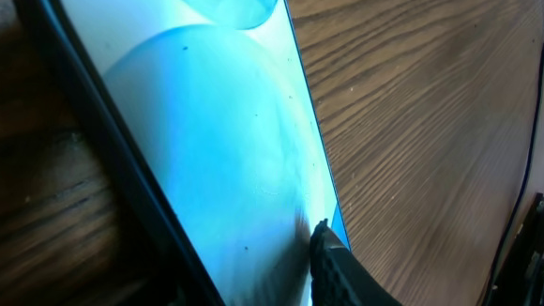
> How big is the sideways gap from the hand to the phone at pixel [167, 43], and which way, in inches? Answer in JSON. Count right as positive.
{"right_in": -0.7}
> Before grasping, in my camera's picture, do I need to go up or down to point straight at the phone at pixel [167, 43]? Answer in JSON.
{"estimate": "up"}
